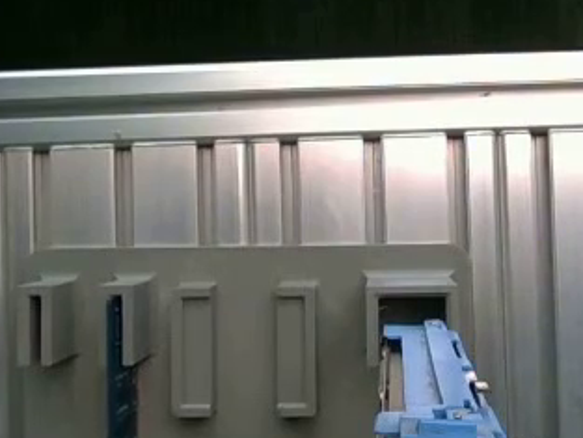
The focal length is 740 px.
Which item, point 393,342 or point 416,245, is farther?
point 416,245

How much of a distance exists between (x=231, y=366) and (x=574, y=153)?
7.38 inches

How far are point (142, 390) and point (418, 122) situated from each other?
0.583 feet

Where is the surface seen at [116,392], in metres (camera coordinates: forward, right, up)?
(0.336, -0.075, -0.075)

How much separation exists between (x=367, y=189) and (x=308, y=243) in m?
0.038

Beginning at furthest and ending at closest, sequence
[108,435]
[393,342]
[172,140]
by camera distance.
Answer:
[172,140] > [108,435] > [393,342]

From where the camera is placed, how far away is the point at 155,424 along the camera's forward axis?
1.159ft

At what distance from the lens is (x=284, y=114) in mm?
349

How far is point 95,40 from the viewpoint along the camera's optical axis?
47.70 inches

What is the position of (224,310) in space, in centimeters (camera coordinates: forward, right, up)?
(34.7, -3.0, -4.1)

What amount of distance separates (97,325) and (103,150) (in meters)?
0.082

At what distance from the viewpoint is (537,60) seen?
33.4cm

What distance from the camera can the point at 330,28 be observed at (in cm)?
115.7

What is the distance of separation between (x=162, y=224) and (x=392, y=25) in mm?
871

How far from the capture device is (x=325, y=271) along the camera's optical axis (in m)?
0.341

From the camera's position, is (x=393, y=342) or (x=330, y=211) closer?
(x=393, y=342)

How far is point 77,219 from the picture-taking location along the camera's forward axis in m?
0.364

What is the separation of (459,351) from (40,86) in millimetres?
244

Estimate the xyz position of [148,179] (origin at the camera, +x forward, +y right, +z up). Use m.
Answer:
(0.359, -0.067, 0.019)

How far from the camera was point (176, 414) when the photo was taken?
1.131 feet

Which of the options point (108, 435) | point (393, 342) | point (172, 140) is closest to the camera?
point (393, 342)

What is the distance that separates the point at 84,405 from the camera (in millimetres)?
359

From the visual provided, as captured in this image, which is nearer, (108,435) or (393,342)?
(393,342)
